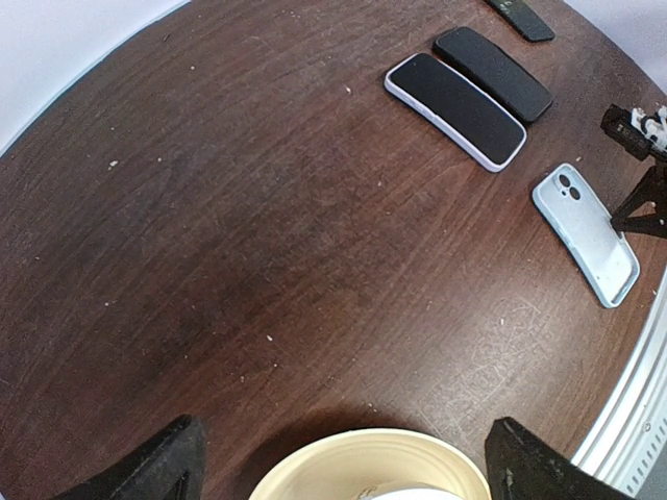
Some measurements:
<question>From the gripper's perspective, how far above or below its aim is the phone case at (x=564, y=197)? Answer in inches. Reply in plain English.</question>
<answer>Shift 0.7 inches up to line up.</answer>
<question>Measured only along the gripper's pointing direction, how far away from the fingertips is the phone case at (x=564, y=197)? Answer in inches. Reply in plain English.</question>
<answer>Around 9.9 inches to go.</answer>
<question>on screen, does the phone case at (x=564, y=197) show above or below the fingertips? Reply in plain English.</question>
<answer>The phone case at (x=564, y=197) appears above the fingertips in the frame.</answer>
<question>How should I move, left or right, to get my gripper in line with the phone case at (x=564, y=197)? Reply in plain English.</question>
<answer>Pretty sure it's right.</answer>
